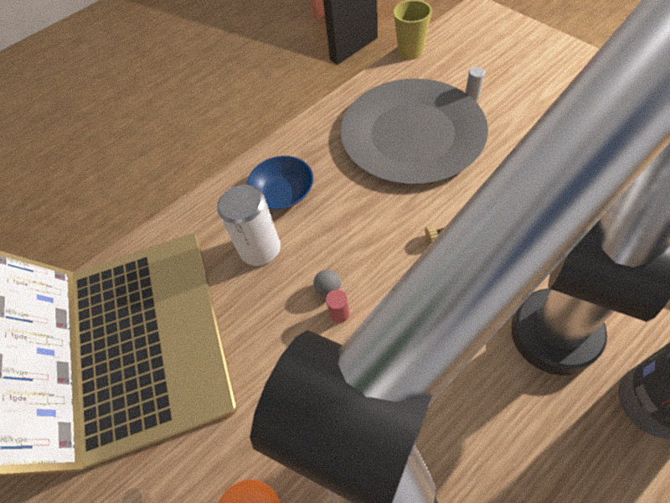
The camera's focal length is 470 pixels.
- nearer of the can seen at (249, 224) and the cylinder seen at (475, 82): the can
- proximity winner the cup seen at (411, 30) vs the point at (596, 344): the point at (596, 344)
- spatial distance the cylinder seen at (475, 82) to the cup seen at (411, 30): 0.16m
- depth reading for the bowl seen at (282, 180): 0.81m
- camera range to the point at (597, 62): 0.26m
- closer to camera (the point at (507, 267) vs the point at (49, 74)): the point at (507, 267)
